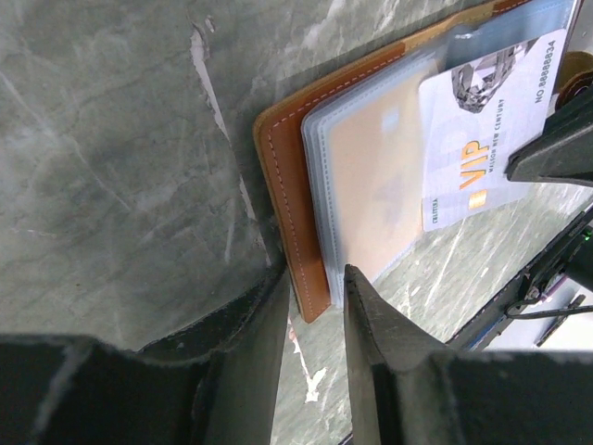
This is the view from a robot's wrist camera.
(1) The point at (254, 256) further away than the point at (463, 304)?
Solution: nope
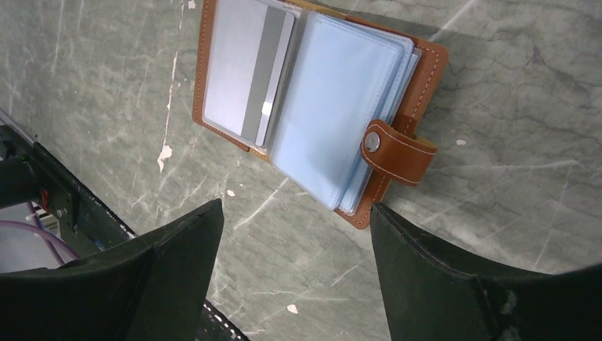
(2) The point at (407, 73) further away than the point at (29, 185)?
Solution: nope
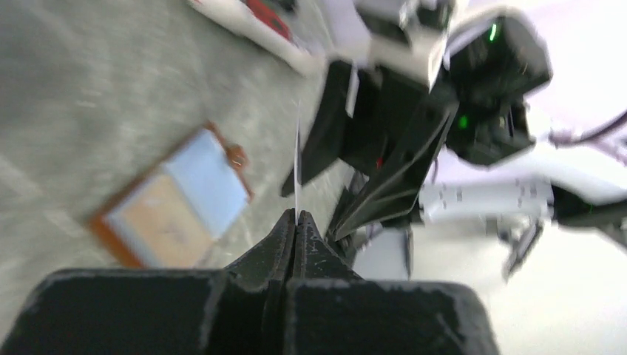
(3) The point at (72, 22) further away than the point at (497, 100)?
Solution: nope
